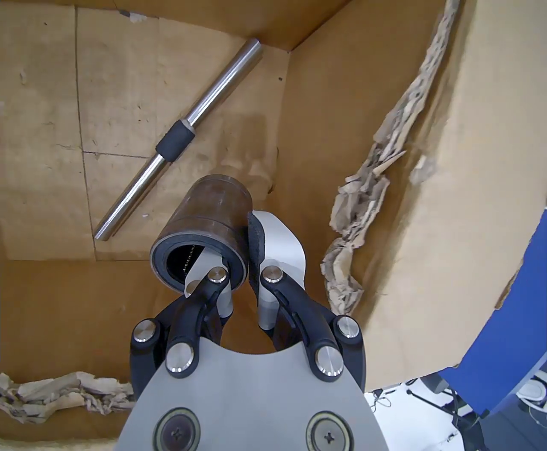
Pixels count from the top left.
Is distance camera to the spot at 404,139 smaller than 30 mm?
No
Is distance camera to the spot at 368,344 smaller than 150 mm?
Yes
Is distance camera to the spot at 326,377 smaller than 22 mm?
No
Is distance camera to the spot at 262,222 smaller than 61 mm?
No
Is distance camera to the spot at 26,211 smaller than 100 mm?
No
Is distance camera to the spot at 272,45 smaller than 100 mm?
No
